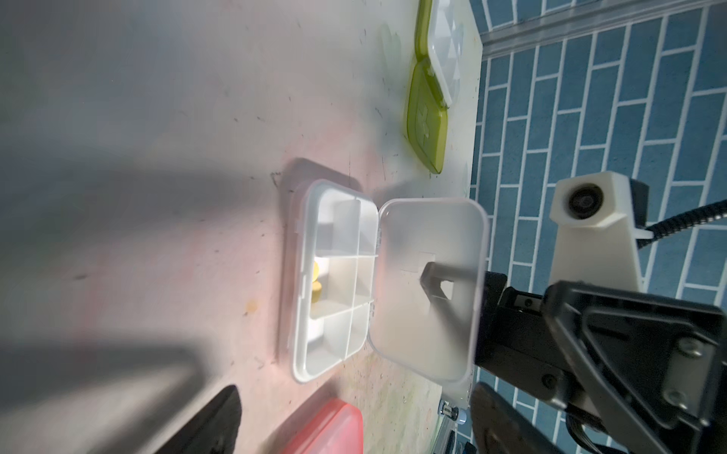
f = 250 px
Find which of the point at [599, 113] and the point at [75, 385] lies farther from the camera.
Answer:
The point at [599, 113].
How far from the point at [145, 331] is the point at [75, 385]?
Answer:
1.8 cm.
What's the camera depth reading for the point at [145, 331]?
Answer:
7.9 cm.
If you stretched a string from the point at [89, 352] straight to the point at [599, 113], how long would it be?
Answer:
68.5 cm.
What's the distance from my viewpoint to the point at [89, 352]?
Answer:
6.9 cm.
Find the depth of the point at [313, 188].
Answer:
12.9 cm.
